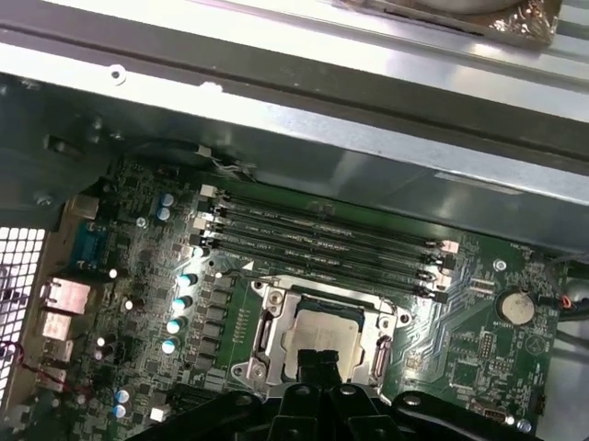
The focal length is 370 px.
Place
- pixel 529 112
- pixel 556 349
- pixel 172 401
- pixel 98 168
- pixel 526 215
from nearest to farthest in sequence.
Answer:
1. pixel 529 112
2. pixel 526 215
3. pixel 98 168
4. pixel 172 401
5. pixel 556 349

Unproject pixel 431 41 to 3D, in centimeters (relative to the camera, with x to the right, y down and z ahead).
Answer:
(10.1, -13.3, 26.2)

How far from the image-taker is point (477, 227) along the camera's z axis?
21.4 cm

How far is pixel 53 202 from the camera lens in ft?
0.576

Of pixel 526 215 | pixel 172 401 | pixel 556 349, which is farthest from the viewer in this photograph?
pixel 556 349

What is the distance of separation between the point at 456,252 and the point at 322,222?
0.081m

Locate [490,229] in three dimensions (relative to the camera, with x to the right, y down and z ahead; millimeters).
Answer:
(115, 3, 211)

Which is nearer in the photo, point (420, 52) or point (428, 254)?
point (428, 254)

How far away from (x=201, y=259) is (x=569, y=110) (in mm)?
278

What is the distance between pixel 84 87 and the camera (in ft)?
0.281

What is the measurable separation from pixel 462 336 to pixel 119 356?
0.213 m

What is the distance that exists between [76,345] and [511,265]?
27.4 centimetres

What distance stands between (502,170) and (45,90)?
0.148 metres

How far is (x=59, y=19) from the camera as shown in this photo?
0.085 metres

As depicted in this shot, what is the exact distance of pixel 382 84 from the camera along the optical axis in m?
0.084

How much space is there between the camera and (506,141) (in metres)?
0.084

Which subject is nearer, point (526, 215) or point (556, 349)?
point (526, 215)

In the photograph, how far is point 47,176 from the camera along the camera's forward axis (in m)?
0.156

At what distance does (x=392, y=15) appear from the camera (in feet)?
0.862

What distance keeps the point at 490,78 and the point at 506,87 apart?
0.014 m

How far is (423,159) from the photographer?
0.084 metres

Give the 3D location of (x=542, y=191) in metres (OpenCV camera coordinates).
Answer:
(0.058, -0.008, 0.084)

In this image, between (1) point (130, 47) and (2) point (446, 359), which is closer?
(1) point (130, 47)
